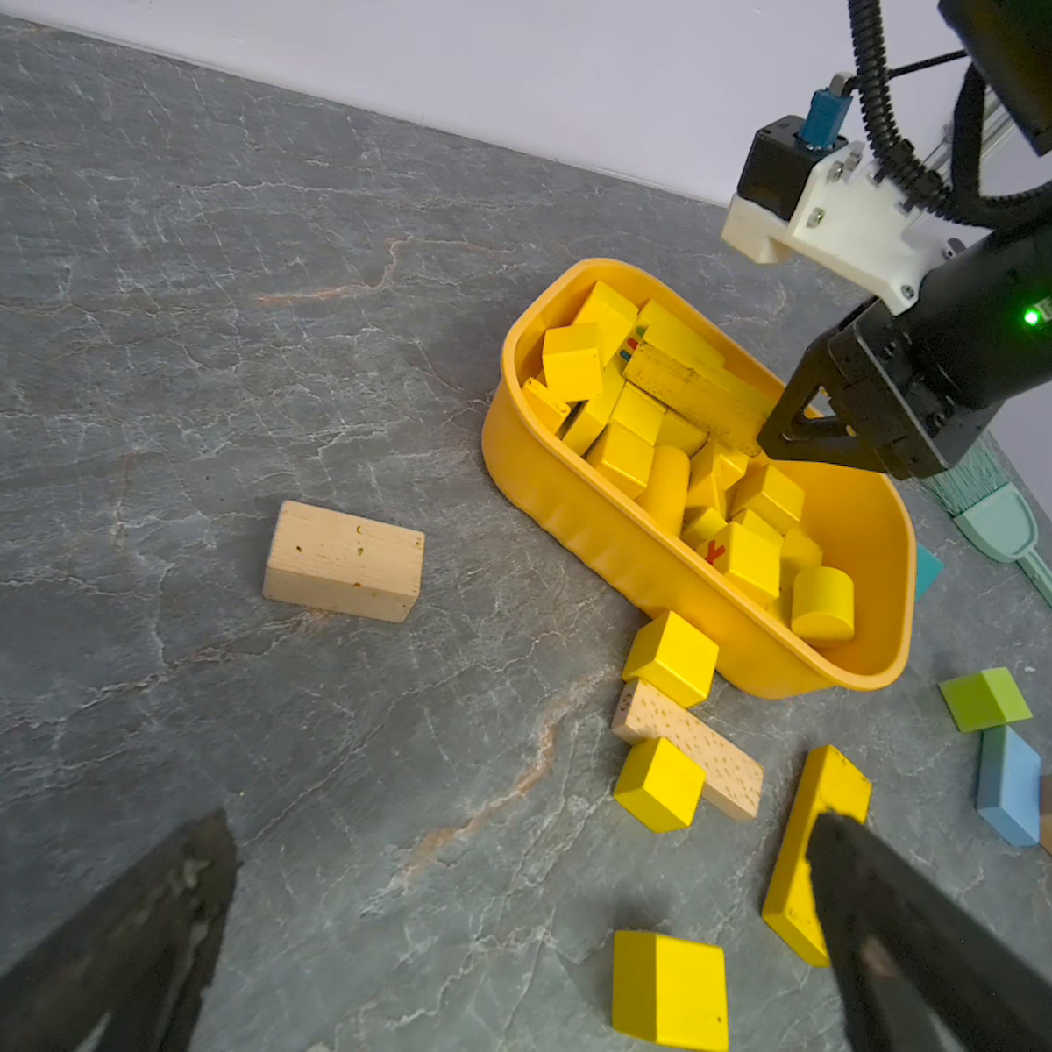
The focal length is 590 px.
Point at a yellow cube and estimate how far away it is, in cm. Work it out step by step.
Position in the image: (667, 986)
Opposite edges: (613, 989), (726, 993)
Span in the image = √((726 − 613)² + (993 − 989)²) = 113 px
Physical span ≈ 4.1 cm
Distance = focal length × physical span ÷ span in the image = 590 × 4.1 ÷ 113 = 21.4 cm
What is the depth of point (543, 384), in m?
0.330
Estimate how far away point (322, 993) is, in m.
0.195
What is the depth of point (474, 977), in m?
0.214
